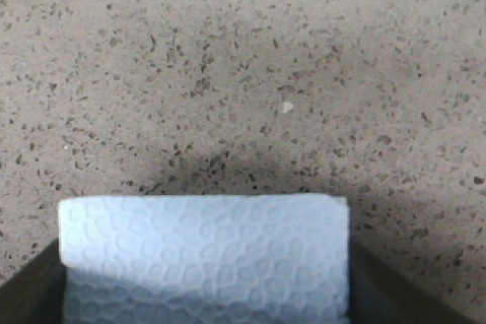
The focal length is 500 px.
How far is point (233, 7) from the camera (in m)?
0.174
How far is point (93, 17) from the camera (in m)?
0.177
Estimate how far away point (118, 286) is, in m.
0.098
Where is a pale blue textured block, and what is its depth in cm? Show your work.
Position in the image: (205, 302)
Opposite edges: (64, 307), (346, 307)
Size in the image = 346 - 64 = 282 px
Physical size ~ 5.5 cm
Depth = focal length * physical size / size in the image = 500 * 5.5 / 282 = 9.8 cm
